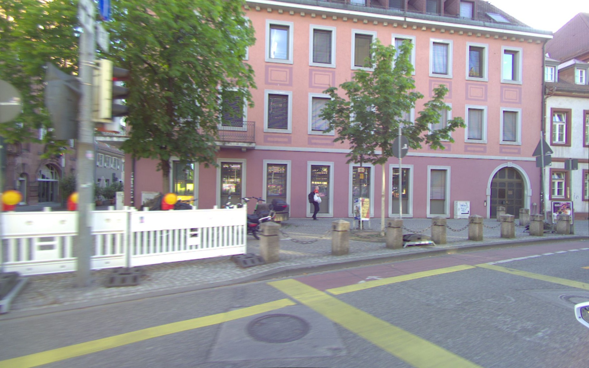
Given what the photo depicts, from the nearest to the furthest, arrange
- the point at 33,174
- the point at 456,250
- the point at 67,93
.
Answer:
1. the point at 67,93
2. the point at 456,250
3. the point at 33,174

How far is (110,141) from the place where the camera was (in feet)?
49.6

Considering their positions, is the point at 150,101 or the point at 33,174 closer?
the point at 150,101

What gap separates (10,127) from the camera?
649cm

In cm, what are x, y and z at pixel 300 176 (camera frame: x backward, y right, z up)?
(-1646, 22, 50)

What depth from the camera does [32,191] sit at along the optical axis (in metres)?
25.1

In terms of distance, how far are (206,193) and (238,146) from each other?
285cm

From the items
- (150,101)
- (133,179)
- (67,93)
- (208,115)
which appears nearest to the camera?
(67,93)

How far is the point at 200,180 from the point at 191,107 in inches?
288

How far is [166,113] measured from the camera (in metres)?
8.12

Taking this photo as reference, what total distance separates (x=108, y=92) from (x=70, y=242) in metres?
5.01

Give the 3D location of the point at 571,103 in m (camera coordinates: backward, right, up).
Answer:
(-19.49, 17.74, 5.16)

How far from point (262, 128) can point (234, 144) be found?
176cm

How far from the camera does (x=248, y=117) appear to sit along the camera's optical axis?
52.4ft

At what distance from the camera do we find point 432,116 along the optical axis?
891 centimetres

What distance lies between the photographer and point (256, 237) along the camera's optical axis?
888 cm

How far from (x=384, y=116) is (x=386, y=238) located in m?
3.51

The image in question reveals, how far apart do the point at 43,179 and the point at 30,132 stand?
3263 centimetres

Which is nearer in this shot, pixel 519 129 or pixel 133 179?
pixel 133 179

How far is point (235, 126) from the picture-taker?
621 inches

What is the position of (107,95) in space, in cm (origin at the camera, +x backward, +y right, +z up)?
(-451, -282, 130)

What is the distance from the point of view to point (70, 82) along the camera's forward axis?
4229mm
